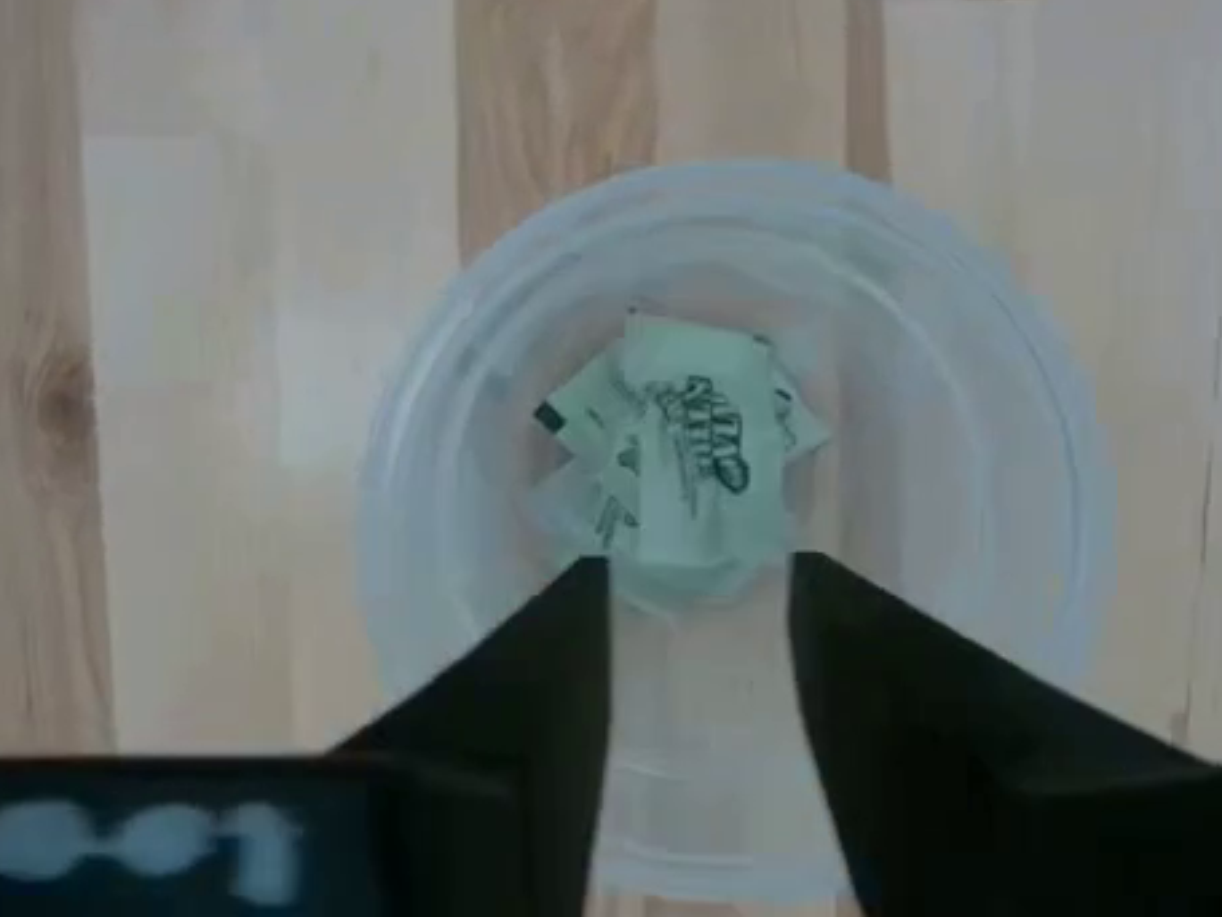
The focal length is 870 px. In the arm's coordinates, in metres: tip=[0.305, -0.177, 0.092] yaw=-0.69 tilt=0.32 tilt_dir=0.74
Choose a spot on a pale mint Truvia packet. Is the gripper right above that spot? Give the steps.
Pale mint Truvia packet: pixel (682, 419)
Going straight down, the gripper lands at: (667, 530)
Offset right in the image: about 0.004 m
Offset up in the image: about 0.022 m
Image right, in the arm's axes = (cos(yaw), sin(yaw)) = (cos(-0.69), sin(-0.69)) = (0.771, -0.637)
Image up, in the arm's axes = (-sin(yaw), cos(yaw)) = (0.637, 0.771)
Move = offset right * image right + offset up * image up = 0.004 * (0.771, -0.637) + 0.022 * (0.637, 0.771) = (0.017, 0.014) m
Goal = tip + move = (0.305, -0.177) + (0.017, 0.014) = (0.322, -0.163) m
Length of the move = sqrt(0.017^2 + 0.014^2) = 0.022 m
Lined up (within 0.02 m)? 0.022 >= 0.02, so no
